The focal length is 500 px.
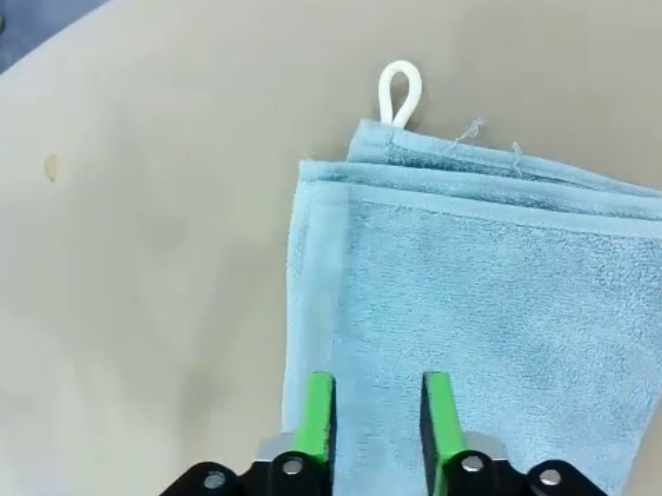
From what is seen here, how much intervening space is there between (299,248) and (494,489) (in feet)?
0.58

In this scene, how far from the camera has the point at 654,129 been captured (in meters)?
0.19

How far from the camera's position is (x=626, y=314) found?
0.20 meters

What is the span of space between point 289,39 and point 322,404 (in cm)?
19.3

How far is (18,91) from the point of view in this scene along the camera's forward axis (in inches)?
12.88

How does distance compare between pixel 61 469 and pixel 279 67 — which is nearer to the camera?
pixel 279 67

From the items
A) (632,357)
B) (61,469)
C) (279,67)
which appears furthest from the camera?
(61,469)

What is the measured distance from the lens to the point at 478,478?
0.294ft

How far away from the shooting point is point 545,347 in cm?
21.3

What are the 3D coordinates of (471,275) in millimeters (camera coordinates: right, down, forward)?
(64, 13, 221)

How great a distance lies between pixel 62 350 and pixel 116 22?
23.5 cm

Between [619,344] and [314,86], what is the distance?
195mm

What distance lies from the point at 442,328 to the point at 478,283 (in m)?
0.03

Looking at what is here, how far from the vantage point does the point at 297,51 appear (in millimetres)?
244

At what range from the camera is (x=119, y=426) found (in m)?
0.32

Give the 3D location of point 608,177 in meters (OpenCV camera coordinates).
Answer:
(0.124, -0.032, 0.198)

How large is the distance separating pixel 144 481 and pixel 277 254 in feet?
0.68

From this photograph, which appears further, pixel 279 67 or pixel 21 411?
pixel 21 411

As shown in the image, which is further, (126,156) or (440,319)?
(126,156)

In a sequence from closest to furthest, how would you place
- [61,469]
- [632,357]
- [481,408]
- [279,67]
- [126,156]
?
[632,357], [481,408], [279,67], [126,156], [61,469]

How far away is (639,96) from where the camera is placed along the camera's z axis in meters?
0.19

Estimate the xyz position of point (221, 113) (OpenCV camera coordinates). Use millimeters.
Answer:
(-60, -73, 263)

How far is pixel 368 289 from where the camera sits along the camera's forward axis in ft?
0.79
